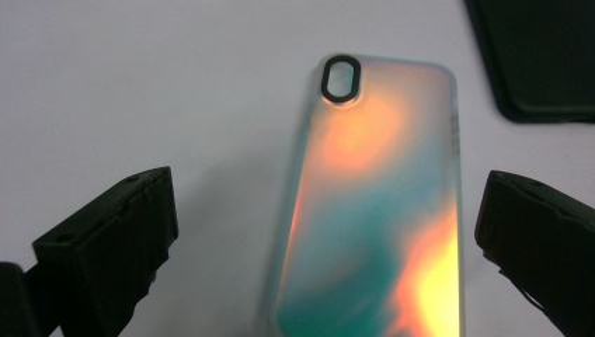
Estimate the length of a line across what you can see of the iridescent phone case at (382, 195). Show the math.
Real size ≈ 7.6 cm
Endpoints: (295, 195), (456, 195)
Size in pixels = 456 − 295 = 161 px
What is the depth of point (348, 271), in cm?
13.1
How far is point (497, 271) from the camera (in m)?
0.130
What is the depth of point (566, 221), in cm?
6.3
